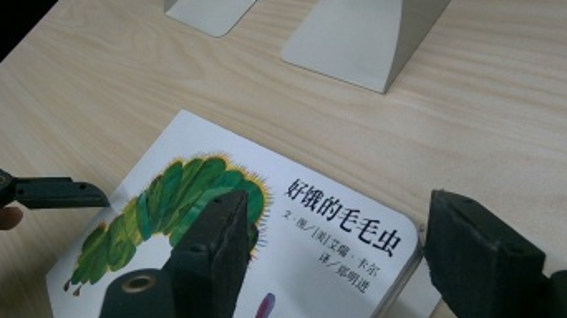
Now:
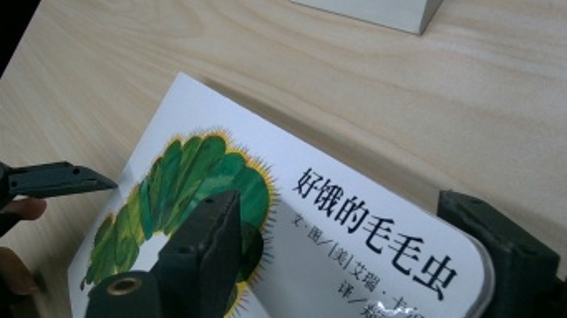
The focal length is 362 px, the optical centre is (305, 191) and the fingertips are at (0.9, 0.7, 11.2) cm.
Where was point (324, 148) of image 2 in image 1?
[309, 165]
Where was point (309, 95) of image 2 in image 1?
[297, 130]
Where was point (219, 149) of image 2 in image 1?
[220, 168]
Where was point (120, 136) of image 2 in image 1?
[114, 158]
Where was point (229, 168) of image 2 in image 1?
[229, 181]
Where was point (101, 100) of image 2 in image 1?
[95, 125]
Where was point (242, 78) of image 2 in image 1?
[240, 114]
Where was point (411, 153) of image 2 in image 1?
[377, 173]
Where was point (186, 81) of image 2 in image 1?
[189, 115]
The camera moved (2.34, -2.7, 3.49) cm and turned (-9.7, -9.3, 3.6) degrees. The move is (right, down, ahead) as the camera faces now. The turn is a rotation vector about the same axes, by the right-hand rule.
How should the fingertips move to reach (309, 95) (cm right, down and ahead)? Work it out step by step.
Match in image 1: (297, 130)
Lens distortion: small
Corrected for the turn = (297, 130) rotated by (9.7, 9.3, -3.6) degrees = (351, 62)
Shift in x = 351 - 309 = 42 px
Pixels from centre = 351 - 305 = 46 px
Depth = (focal length · move right - pixels from centre · move ahead) / shift = (362 · 2.34 - 46 · 3.49) / 42 = (847.08 - 160.54) / 42 = 686.54 / 42 = 16.3 cm
Right of the camera = (x - centre x) · depth / focal length = (309 - 305) · 16.3 / 362 = 0.2 cm
Down from the camera = (y - centre y) · depth / focal length = (95 - 191) · 16.3 / 362 = -4.3 cm
From the fingertips = (right, down, depth) - fingertips = (0.2, -4.3, 16.3) - (0.9, 0.7, 11.2) = (-0.7, -5.0, 5.1) cm
Between the fingers? no
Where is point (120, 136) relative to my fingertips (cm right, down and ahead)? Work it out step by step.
Match in image 1: (114, 158)
Lens distortion: small
Corrected for the turn = (114, 158) rotated by (9.7, 9.3, -3.6) degrees = (176, 109)
Shift in x = 176 - 120 = 56 px
Pixels from centre = 176 - 305 = -129 px
Depth = (focal length · move right - pixels from centre · move ahead) / shift = (362 · 2.34 - (-129) · 3.49) / 56 = (847.08 - (-450.21)) / 56 = 1297.29 / 56 = 23.2 cm
Right of the camera ≈ -12.0 cm
Down from the camera ≈ -3.6 cm
From the fingertips = (right, down, depth) - fingertips = (-12.0, -3.6, 23.2) - (0.9, 0.7, 11.2) = (-12.9, -4.3, 12.0) cm
Between the fingers? no
